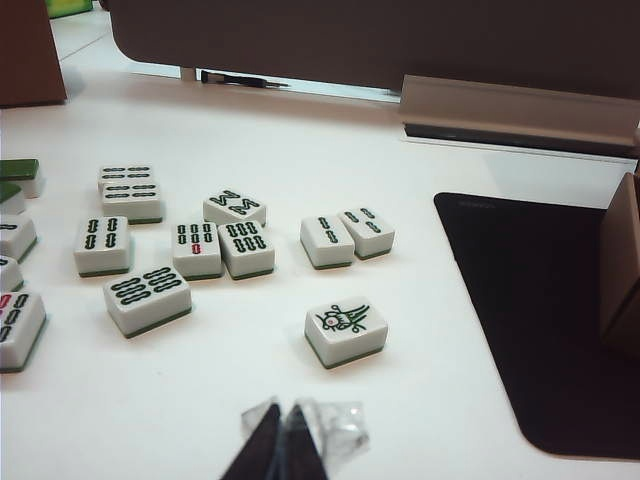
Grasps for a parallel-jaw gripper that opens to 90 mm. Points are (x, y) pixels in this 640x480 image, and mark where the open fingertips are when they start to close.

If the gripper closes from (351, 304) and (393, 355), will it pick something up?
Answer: Yes

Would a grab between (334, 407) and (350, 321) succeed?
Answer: No

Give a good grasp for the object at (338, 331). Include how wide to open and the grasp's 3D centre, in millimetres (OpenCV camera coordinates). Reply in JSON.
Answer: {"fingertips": [[281, 353], [392, 314]], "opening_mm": 84, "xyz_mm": [8, 59, 292]}

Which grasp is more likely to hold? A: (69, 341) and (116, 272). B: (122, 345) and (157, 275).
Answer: B

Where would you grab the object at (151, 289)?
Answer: [[82, 340], [212, 287]]

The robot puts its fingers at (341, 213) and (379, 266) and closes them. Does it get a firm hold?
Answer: Yes

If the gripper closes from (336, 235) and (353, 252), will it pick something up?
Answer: No

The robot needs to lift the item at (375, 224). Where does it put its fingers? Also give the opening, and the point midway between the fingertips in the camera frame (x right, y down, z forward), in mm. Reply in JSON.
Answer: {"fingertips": [[292, 242], [398, 247]], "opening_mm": 89, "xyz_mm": [14, 3, 375]}

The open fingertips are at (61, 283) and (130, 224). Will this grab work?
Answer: Yes

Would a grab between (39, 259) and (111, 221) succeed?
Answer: No

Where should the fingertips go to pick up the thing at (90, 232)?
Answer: [[63, 256], [147, 248]]

